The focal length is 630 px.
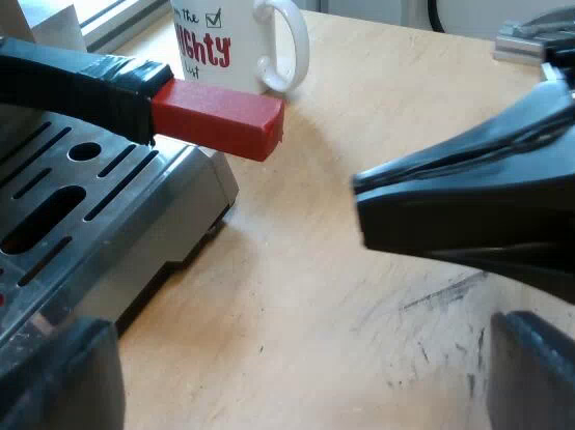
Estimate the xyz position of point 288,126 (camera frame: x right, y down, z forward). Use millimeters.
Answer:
(0, -69, 489)

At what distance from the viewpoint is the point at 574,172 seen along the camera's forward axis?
0.538ft

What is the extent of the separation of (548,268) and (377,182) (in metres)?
0.056

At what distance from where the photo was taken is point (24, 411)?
0.082 meters

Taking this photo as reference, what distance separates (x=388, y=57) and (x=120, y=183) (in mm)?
308

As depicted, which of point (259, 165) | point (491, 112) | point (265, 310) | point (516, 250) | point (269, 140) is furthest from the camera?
point (491, 112)

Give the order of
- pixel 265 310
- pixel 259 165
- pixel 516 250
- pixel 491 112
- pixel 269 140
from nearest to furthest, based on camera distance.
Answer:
1. pixel 516 250
2. pixel 269 140
3. pixel 265 310
4. pixel 259 165
5. pixel 491 112

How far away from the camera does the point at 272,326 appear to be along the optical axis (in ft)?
1.122

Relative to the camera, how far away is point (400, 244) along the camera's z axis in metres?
0.196

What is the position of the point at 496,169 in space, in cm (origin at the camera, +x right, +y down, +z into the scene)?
(6.0, -1.3, 18.1)

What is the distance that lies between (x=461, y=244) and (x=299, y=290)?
182mm

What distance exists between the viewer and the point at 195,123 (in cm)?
22.7

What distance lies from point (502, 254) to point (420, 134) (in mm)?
301

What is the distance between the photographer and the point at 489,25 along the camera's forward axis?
4.187 ft

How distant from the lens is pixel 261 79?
1.682 ft

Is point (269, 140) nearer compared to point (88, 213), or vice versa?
point (269, 140)

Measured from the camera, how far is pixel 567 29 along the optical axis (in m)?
0.548

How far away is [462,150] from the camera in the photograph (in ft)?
0.637

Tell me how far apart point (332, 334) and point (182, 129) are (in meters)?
0.156

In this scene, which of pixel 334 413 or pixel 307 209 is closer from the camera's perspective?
pixel 334 413

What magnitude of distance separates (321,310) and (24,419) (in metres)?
0.275

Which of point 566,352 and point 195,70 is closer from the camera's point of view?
point 566,352

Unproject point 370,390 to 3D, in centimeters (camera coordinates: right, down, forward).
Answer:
(4.1, 8.7, 31.1)
